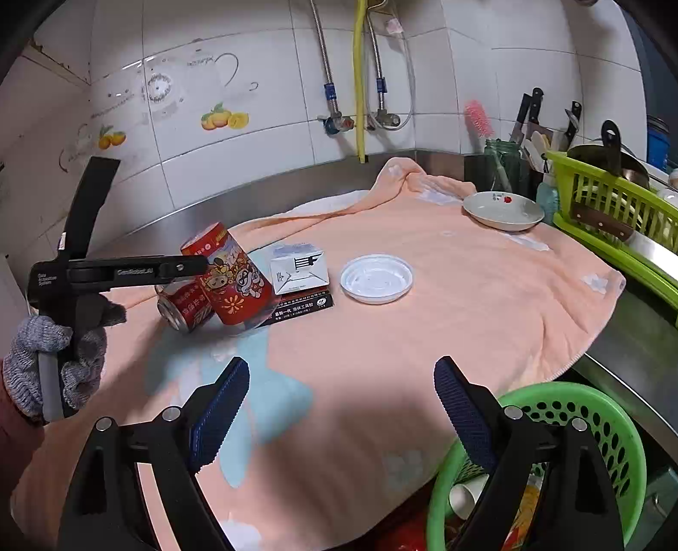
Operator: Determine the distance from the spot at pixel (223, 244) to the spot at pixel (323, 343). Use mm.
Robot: It comes to 149 millimeters.
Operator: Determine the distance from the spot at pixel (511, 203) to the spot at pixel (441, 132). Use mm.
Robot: It comes to 266 millimeters.
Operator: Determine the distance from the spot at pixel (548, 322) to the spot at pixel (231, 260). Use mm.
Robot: It comes to 369 millimeters.
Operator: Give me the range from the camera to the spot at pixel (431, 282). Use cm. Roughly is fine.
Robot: The camera is 33 centimeters from the spot at pixel (431, 282).
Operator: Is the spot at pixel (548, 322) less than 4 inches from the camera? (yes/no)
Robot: No.
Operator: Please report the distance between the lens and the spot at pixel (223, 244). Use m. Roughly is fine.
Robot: That's 0.26 meters.
